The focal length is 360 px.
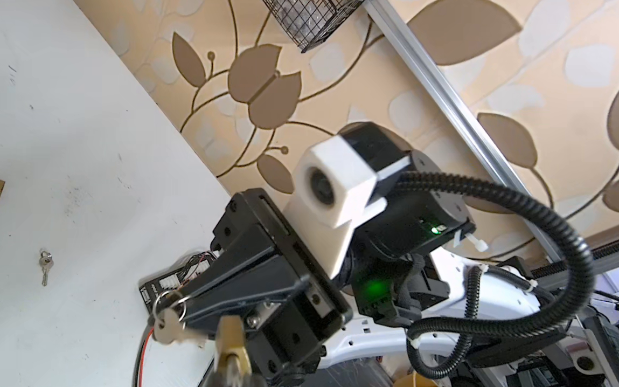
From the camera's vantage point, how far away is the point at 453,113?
626 millimetres

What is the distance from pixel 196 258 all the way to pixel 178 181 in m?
0.154

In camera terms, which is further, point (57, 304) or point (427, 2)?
point (427, 2)

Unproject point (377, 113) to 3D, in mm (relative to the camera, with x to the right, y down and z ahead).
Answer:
(113, -133, 678)

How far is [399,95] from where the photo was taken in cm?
65.9

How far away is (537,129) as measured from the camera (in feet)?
2.080

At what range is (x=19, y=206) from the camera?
38.6cm

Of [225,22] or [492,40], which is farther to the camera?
[225,22]

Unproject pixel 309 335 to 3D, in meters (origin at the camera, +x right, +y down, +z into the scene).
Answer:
(-0.002, 0.080, 0.223)

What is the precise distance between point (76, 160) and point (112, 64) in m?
0.250

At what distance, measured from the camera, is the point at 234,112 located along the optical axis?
2.414 ft

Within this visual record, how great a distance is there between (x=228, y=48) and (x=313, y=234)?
570mm

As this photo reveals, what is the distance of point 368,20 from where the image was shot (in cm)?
62.1

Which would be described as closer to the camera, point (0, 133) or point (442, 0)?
point (0, 133)

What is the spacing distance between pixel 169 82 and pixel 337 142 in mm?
674

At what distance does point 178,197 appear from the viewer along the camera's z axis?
0.611 meters

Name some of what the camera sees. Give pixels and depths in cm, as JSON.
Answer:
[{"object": "loose key", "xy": [47, 260], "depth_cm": 38.3}]

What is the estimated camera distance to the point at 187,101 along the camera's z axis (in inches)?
29.44
